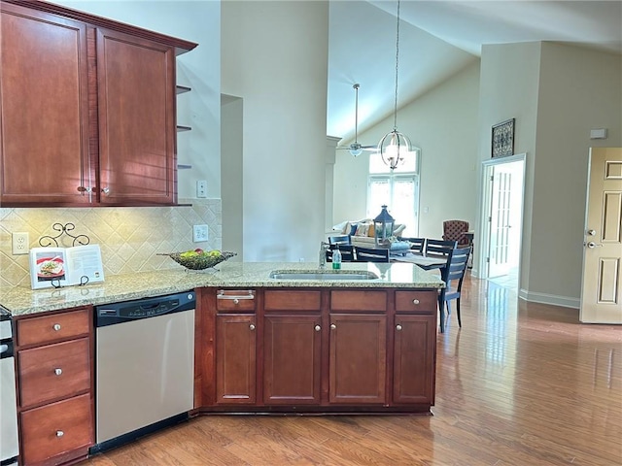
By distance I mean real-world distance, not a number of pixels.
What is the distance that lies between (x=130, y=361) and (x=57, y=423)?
0.42 meters

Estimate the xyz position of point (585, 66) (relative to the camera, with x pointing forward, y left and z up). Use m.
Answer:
(5.50, -3.42, 2.08)

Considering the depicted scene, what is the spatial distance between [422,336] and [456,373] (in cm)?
105

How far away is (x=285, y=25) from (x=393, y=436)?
420 cm

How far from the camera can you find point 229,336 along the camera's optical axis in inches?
106

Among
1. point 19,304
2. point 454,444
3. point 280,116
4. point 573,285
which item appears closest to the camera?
point 19,304

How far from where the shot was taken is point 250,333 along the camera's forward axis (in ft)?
8.83

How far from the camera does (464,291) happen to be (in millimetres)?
6734

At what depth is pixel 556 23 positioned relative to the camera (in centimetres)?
482

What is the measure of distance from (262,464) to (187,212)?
5.69ft

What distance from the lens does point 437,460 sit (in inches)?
91.1

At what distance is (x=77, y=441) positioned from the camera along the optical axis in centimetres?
222

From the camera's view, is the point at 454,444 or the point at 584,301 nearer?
the point at 454,444

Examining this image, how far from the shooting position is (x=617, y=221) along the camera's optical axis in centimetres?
490

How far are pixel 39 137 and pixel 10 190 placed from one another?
1.00 ft

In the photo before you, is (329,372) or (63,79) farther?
(329,372)

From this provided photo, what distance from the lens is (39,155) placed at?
2.24 m

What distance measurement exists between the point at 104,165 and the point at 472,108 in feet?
30.4

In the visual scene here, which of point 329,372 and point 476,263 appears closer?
point 329,372

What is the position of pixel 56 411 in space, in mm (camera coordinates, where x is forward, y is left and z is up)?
(2135, 1230, -863)

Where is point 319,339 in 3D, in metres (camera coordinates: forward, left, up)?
(2.70, -0.05, -0.65)

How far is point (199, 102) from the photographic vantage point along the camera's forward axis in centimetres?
320

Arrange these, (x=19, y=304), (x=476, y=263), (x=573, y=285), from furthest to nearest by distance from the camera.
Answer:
(x=476, y=263) > (x=573, y=285) > (x=19, y=304)
